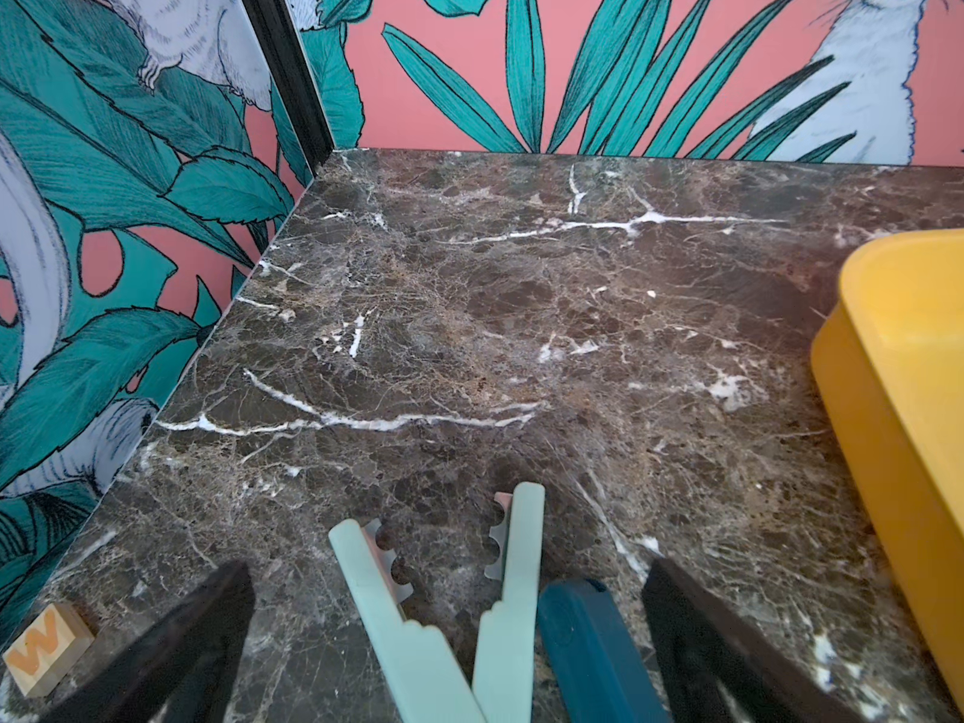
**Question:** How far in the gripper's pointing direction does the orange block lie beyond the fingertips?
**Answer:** 6.3 cm

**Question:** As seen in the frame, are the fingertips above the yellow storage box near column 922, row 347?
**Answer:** no

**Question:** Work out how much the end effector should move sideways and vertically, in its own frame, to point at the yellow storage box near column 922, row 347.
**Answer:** 29.5 cm to the right, 2.4 cm down

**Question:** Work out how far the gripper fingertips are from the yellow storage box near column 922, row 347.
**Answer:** 33.7 cm

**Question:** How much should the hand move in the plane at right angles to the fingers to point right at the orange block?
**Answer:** 21.6 cm to the left, 14.7 cm down

